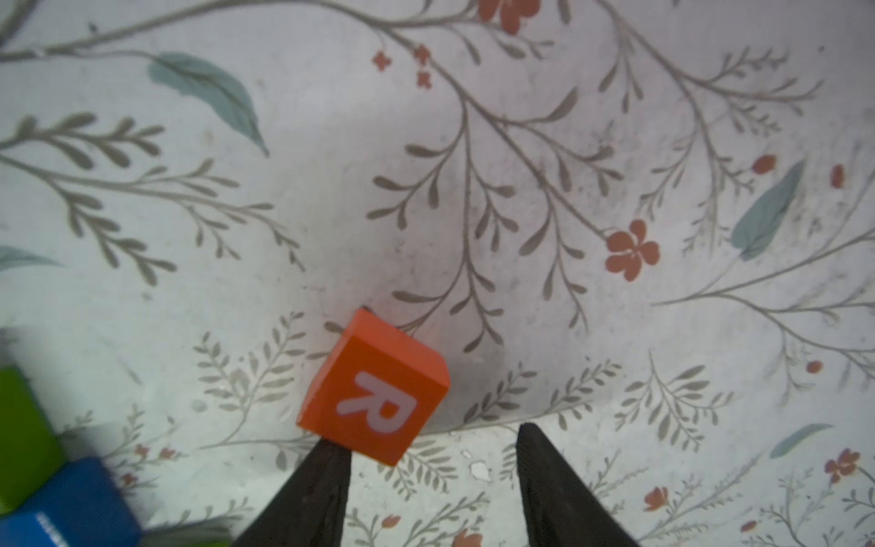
Move the end effector until it points at the floral table cover at (616, 142) — how far in each direction, sideways and vertical?
1) right: 5cm, down: 8cm 2) right: 5cm, up: 8cm 3) left: 5cm, up: 8cm 4) left: 5cm, down: 8cm
=> 2)
From the tips of the fingers, how far forward along the approach axis is the floral table cover at (616, 142)?
1) 2cm 2) 3cm
=> 2)
